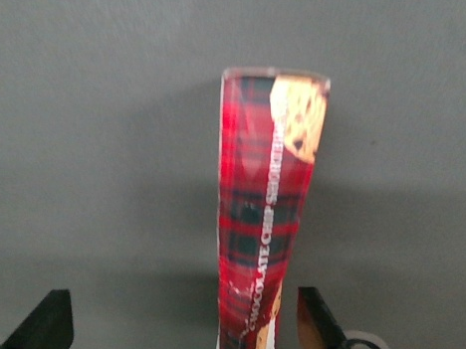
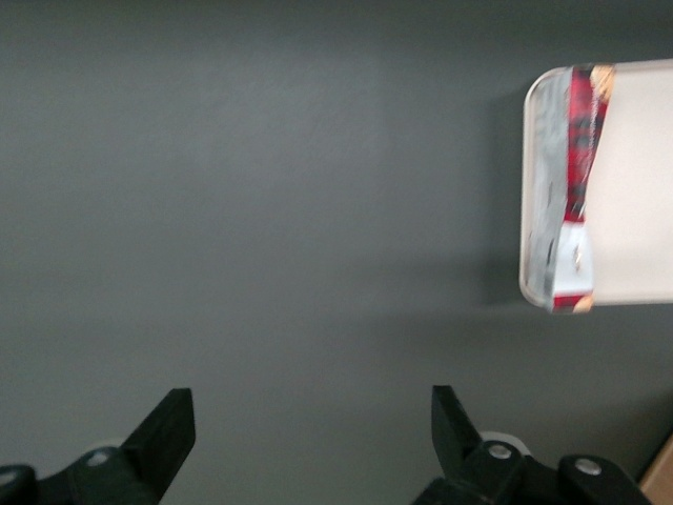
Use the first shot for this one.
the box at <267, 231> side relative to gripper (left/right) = right
